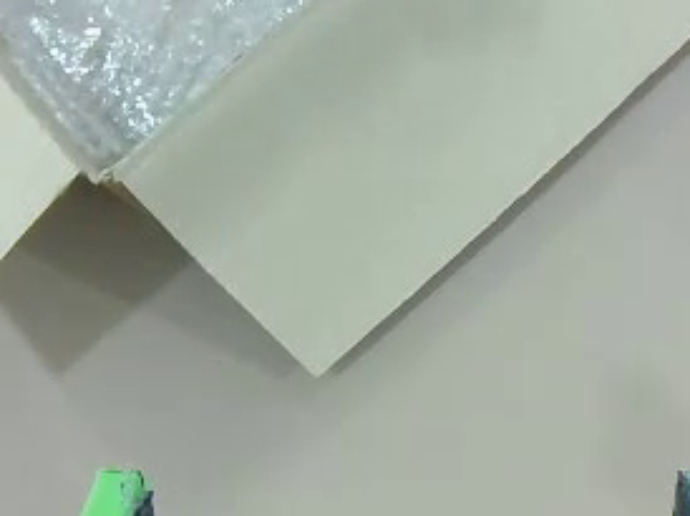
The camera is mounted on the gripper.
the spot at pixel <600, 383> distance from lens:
41 cm
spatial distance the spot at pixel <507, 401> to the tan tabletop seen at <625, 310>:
7 cm
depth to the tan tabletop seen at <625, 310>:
41 cm
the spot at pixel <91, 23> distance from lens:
43 cm
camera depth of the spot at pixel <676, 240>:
41 cm
